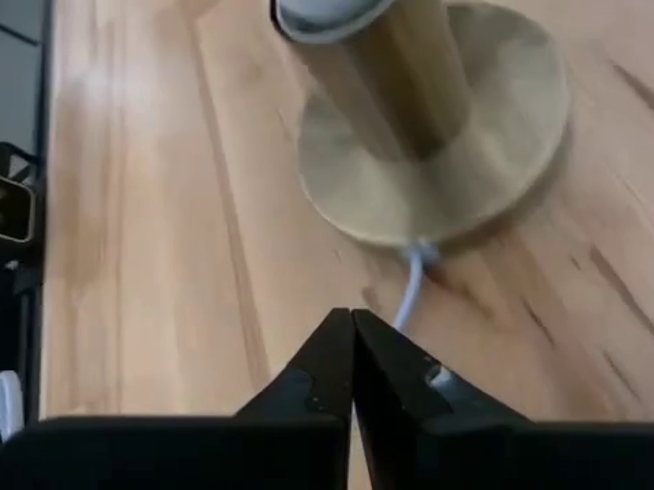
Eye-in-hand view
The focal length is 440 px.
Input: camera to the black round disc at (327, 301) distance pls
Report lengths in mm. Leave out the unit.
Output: can't see any black round disc
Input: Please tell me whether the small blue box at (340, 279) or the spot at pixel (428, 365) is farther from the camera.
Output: not visible
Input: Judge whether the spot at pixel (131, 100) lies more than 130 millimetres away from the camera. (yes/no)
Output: yes
